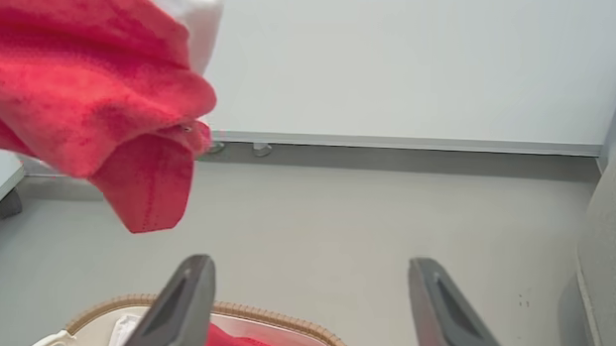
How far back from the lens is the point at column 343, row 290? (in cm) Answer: about 64.6 cm
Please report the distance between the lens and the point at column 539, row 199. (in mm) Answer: about 758 mm
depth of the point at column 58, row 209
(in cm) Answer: about 84.9 cm
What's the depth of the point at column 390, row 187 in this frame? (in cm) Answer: about 81.0 cm
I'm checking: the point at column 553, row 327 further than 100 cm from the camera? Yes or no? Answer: no
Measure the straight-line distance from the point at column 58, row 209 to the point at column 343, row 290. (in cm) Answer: about 54.1 cm
